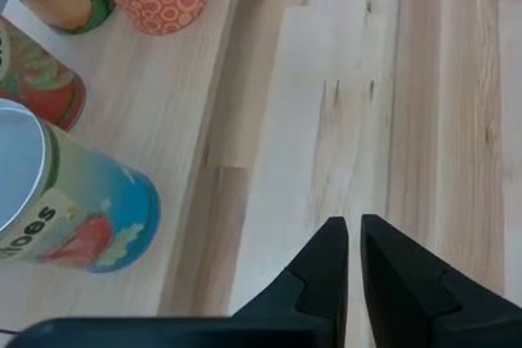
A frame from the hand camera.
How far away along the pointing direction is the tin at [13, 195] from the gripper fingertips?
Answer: ~6.1 centimeters.
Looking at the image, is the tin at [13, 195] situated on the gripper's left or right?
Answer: Left.
